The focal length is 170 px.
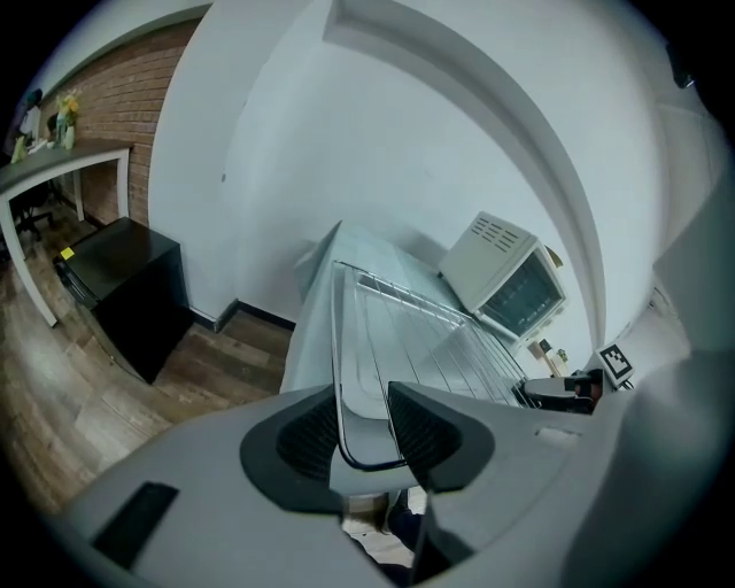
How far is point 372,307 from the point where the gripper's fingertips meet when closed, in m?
0.148

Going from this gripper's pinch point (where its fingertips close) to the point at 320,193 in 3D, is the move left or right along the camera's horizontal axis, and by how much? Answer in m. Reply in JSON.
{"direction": "left", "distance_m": 0.179}

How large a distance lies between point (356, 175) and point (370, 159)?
0.238ft

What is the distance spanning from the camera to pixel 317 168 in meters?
0.515

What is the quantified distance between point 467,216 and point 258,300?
1.059 metres

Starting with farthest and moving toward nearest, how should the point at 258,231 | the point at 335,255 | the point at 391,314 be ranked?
the point at 258,231
the point at 335,255
the point at 391,314

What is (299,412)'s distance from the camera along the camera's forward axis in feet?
0.214

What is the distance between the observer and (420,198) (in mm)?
573

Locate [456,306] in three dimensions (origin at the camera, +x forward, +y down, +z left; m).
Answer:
(0.443, 0.031, -0.240)

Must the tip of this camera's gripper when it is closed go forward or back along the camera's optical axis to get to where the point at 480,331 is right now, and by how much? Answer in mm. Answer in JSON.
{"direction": "forward", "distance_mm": 304}

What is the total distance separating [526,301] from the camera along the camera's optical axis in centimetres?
52.0

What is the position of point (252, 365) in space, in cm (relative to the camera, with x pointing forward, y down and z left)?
(72.0, 34.6, 56.5)

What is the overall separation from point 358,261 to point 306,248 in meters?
0.429

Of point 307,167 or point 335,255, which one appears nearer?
point 335,255

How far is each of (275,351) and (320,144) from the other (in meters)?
0.947

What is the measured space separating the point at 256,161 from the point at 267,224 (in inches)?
9.72

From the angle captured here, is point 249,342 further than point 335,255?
Yes

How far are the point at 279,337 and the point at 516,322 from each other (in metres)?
1.114

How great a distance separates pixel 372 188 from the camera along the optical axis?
560 millimetres

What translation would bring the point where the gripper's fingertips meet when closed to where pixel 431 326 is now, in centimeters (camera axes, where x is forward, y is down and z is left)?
(18.3, 0.3, -10.3)

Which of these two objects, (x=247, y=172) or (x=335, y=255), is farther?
(x=247, y=172)

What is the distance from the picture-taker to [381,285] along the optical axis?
0.924ft

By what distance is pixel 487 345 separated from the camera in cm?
36.9

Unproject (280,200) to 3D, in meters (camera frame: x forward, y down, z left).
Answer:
(0.573, -0.360, 0.332)

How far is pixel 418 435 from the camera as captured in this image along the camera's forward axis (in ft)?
0.241

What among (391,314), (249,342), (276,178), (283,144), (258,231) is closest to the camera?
(391,314)

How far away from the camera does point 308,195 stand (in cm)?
56.9
